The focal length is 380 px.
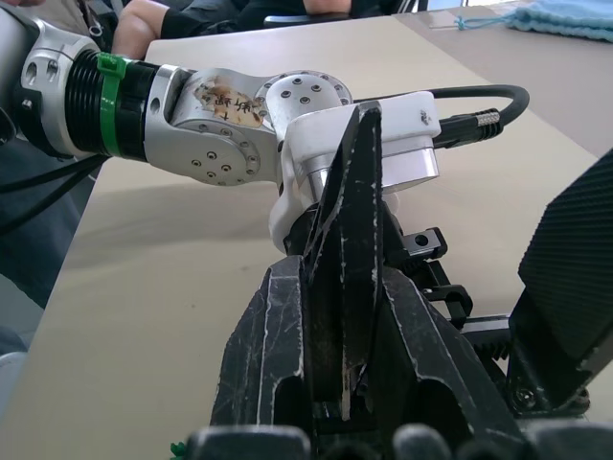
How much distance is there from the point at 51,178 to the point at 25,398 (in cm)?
13.5

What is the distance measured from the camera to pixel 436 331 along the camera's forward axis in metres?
0.065

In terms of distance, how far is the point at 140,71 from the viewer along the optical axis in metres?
0.200

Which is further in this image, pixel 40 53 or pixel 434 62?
pixel 434 62

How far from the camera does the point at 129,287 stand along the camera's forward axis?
0.705ft

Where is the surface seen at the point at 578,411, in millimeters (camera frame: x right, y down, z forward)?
(63, 42, 88)

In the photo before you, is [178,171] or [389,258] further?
[178,171]

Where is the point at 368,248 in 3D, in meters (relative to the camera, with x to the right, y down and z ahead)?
(0.011, 0.003, 0.068)

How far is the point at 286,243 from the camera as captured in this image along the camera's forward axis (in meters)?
0.167

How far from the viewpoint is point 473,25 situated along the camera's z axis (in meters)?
0.563

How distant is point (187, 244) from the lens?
0.789ft

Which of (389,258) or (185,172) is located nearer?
(389,258)

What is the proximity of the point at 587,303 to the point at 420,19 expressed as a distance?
651 millimetres

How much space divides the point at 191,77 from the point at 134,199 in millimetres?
109

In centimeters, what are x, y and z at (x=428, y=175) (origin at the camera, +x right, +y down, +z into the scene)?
(3.9, -1.8, 12.2)

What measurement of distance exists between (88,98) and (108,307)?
0.111 meters

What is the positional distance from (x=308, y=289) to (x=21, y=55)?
0.692ft

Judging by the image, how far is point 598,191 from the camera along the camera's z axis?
70mm

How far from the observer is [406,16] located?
62.2 centimetres

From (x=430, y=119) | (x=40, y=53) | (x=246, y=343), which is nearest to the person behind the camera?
(x=246, y=343)

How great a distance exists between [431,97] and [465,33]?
51.9 cm

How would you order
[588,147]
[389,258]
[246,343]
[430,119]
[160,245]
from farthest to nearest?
[588,147]
[160,245]
[389,258]
[430,119]
[246,343]

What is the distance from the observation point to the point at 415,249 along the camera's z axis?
152 mm
